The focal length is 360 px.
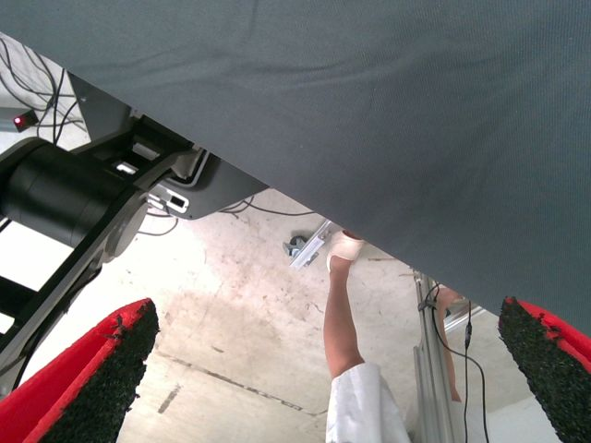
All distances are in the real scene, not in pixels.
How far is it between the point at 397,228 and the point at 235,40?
0.158 meters

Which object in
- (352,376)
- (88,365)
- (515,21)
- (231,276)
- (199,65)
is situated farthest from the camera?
(231,276)

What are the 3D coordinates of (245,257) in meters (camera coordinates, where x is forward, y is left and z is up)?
(1.638, 0.236, -0.132)

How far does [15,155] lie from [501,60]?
54.2cm

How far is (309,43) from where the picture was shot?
18.7cm

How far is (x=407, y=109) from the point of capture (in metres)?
0.201

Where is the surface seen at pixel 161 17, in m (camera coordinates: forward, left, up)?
(0.189, 0.073, 0.113)

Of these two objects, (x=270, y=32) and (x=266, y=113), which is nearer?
(x=270, y=32)

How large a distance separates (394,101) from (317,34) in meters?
0.056

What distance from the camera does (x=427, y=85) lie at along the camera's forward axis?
191 mm

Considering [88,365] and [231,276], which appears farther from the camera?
[231,276]

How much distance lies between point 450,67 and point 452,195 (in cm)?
8.0

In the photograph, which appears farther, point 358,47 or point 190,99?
point 190,99

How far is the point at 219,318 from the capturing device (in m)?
2.002

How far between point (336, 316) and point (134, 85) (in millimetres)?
1153

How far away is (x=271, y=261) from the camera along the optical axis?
162.7cm

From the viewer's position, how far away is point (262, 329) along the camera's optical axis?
2.006 metres

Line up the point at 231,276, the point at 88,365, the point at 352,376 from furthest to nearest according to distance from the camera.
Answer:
1. the point at 231,276
2. the point at 352,376
3. the point at 88,365

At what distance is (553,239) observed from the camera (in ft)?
0.780

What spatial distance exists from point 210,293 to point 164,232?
427 millimetres

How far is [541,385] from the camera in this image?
0.259 ft

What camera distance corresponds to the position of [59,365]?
67mm

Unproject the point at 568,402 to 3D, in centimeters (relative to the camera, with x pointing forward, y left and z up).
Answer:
(7.2, -5.6, -3.6)
